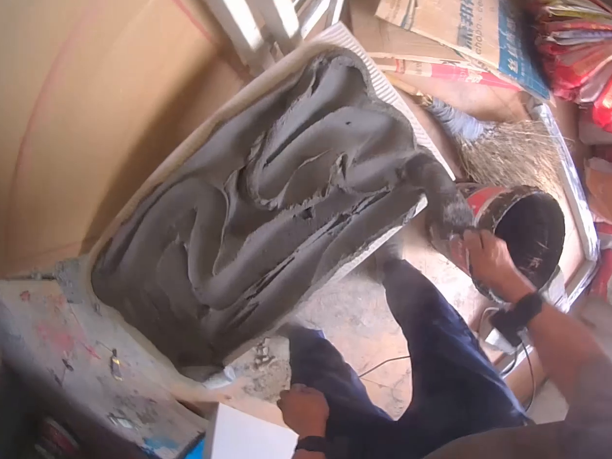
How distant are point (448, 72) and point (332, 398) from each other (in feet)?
3.145

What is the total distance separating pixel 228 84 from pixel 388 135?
466 millimetres

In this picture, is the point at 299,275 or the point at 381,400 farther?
the point at 381,400

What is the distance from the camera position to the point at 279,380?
3.251 ft

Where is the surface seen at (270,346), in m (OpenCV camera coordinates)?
(-0.133, 0.403, 0.982)

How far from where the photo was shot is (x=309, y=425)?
1.546ft

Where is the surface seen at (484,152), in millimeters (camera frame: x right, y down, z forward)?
(555, -237, 801)

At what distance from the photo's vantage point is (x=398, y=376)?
1.082 m

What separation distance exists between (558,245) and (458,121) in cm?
47.4

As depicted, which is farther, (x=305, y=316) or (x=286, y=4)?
(x=305, y=316)

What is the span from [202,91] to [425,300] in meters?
0.719

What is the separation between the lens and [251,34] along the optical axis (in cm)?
46.8

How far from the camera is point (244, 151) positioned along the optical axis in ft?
1.633

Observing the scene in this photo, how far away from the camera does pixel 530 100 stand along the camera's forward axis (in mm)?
811

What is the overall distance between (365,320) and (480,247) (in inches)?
24.21

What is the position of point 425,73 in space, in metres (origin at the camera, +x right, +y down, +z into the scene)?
(0.350, -0.468, 0.765)

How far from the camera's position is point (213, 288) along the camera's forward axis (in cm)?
54.9

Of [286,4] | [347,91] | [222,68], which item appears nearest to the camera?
[286,4]

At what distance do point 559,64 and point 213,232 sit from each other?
3.626 feet

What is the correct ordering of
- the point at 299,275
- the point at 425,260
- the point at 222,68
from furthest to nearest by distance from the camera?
the point at 425,260
the point at 222,68
the point at 299,275

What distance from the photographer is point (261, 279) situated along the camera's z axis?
1.839 ft

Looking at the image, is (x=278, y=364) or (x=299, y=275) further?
(x=278, y=364)

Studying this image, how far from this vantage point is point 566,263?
38.74 inches
